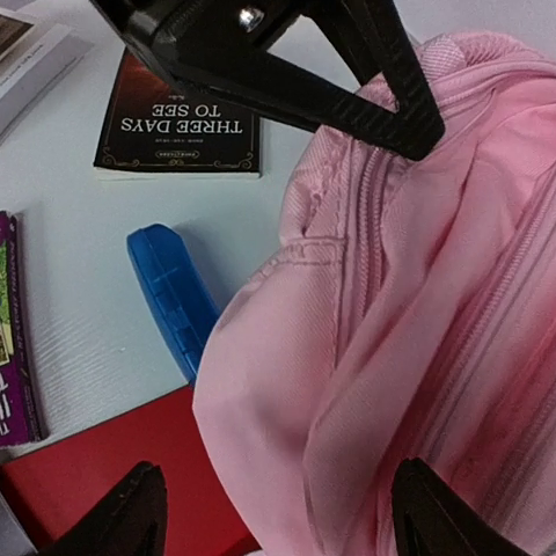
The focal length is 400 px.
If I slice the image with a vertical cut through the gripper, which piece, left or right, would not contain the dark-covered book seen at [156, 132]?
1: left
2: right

2

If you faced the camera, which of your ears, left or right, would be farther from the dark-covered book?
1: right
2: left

2

